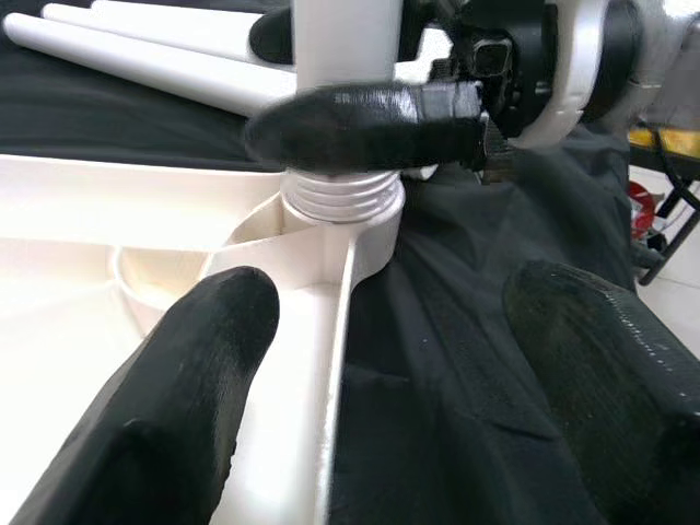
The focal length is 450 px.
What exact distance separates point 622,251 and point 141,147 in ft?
0.92

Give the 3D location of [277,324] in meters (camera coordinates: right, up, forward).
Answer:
(-0.018, -0.014, 0.102)

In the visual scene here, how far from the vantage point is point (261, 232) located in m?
0.19

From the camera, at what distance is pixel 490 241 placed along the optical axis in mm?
218

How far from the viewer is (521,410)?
152 millimetres

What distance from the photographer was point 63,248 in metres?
0.17

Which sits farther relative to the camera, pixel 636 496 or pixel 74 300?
pixel 74 300

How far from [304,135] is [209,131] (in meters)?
0.17

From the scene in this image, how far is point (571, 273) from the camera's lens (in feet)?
0.28

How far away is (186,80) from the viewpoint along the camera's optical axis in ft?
1.00

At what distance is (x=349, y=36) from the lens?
0.460ft

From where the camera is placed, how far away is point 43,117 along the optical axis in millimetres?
293

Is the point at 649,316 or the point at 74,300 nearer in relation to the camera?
the point at 649,316

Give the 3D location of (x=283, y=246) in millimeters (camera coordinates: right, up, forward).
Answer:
(-29, 6, 175)

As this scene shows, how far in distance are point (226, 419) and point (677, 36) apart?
16.9 centimetres

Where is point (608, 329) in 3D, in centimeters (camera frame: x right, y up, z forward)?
(3.8, -1.0, 6.8)

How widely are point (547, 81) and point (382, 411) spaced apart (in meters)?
0.12

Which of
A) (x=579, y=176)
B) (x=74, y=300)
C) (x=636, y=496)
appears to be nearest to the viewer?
(x=636, y=496)

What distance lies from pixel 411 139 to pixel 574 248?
4.95 inches

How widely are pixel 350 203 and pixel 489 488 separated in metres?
0.10

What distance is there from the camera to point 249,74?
0.29m

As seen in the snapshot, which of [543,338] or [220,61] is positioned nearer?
[543,338]

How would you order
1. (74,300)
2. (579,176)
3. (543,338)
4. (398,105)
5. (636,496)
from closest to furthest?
1. (636,496)
2. (543,338)
3. (398,105)
4. (74,300)
5. (579,176)
